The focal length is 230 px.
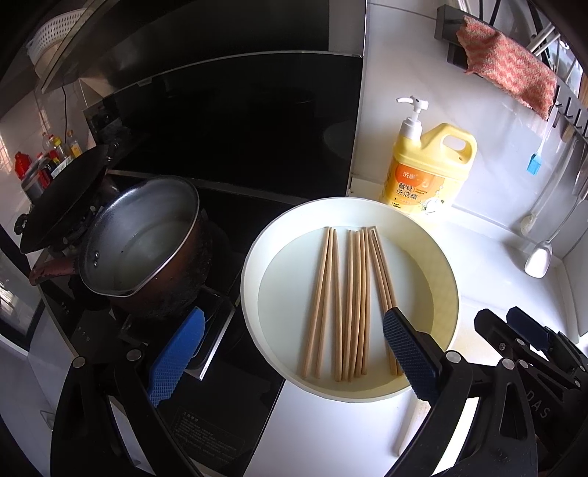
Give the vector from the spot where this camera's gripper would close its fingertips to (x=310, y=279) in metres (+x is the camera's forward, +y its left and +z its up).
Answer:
(0.192, -0.023, -0.014)

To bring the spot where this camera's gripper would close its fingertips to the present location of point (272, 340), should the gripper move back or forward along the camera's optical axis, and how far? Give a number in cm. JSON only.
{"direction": "forward", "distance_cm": 13.7}

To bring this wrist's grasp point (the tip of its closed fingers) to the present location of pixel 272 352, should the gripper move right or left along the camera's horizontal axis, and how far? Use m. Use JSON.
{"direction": "left", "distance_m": 0.027}

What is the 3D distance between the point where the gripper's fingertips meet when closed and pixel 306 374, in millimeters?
162

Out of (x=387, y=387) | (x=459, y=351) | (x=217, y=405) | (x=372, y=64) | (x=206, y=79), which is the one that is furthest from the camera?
(x=206, y=79)

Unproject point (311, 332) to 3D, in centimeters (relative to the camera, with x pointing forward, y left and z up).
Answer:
(27.1, -2.2, -11.1)

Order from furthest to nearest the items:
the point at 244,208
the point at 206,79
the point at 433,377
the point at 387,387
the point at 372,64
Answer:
1. the point at 244,208
2. the point at 206,79
3. the point at 372,64
4. the point at 387,387
5. the point at 433,377

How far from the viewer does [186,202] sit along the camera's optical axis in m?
0.295

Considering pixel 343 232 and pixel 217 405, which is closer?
pixel 217 405

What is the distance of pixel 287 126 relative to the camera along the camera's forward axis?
33.5cm

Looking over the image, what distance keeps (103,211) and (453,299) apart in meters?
0.520

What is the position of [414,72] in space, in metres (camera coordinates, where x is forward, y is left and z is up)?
(0.249, -0.199, 0.287)

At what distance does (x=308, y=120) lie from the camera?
1.039ft

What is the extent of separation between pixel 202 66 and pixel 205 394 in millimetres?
514

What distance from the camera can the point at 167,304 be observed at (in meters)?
0.229

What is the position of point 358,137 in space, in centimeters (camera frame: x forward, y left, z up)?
(38.9, -12.4, 21.0)

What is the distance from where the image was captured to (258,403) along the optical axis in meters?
0.232

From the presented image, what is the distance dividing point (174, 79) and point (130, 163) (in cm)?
38.2

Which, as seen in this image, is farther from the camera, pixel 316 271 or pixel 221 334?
pixel 316 271

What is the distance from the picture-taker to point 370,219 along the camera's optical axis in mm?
361

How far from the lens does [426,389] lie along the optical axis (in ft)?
0.199

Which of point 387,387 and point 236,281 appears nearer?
point 387,387

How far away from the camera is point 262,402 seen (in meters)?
0.234

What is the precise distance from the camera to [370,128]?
1.203ft

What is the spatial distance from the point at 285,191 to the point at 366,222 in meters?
0.176

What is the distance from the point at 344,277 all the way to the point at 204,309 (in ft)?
0.656
